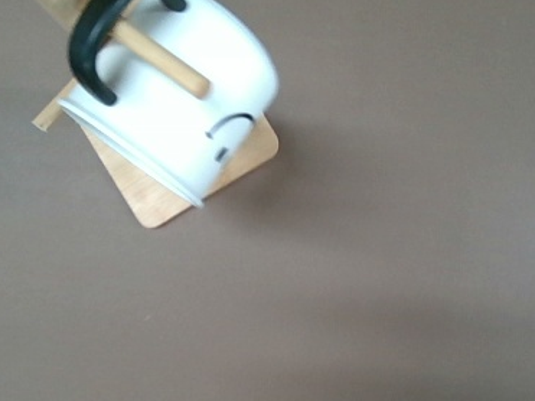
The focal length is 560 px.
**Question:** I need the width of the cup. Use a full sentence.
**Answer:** Edge to edge, the cup spans 10.3 cm.

